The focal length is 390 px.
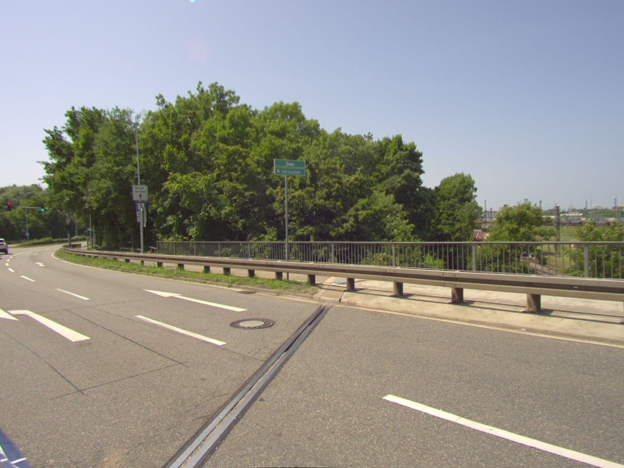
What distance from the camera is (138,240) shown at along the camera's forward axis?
112 feet

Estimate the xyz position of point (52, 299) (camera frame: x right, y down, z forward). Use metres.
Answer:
(-6.73, 1.65, 9.82)

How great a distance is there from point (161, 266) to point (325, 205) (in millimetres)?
7817

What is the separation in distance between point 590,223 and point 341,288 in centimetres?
1718

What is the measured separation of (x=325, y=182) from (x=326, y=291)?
1090cm

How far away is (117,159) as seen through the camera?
29.5m

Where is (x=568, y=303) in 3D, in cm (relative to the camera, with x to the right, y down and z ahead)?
(462, 121, 722)

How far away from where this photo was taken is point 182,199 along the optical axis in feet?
82.9

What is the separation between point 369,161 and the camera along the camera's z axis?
60.1 metres

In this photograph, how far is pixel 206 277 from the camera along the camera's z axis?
1323 centimetres

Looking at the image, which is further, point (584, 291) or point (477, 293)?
point (477, 293)

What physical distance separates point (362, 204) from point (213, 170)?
10.1m

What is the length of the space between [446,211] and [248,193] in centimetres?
5382

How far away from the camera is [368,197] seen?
84.6 ft

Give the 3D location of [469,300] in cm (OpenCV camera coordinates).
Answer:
(307, 127, 772)

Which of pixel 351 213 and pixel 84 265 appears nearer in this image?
pixel 351 213

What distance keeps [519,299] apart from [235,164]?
1941 centimetres

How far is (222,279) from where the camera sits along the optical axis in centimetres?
1238

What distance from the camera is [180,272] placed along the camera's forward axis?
1495 centimetres

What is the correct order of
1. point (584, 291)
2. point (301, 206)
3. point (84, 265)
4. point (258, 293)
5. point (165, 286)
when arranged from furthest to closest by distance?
point (84, 265)
point (301, 206)
point (165, 286)
point (258, 293)
point (584, 291)

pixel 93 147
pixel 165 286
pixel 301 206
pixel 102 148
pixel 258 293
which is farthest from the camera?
pixel 93 147

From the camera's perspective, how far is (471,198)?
66500 millimetres

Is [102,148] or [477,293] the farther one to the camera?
[102,148]
